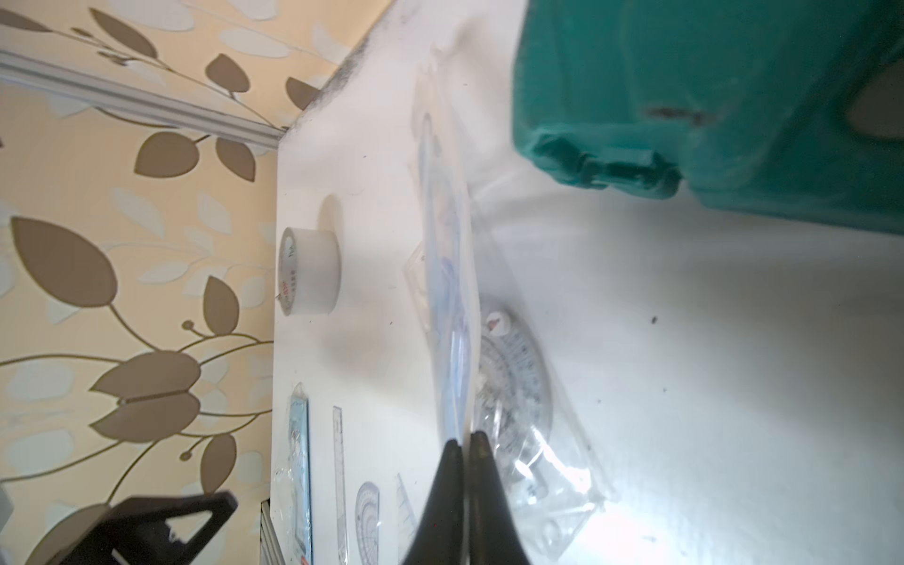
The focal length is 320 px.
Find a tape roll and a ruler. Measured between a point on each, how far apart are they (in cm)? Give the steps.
Tape roll: at (309, 248), depth ≈ 34.2 cm
Ruler: at (337, 410), depth ≈ 35.6 cm
Offset across the image ≈ 17.2 cm
Depth offset = 35.6 - 34.2 = 1.4 cm
Straight-line distance = sqrt(offset across the image^2 + depth offset^2) = sqrt(17.2^2 + 1.4^2) = 17.3 cm
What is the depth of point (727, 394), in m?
0.101
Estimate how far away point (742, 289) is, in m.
0.098
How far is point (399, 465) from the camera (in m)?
0.247
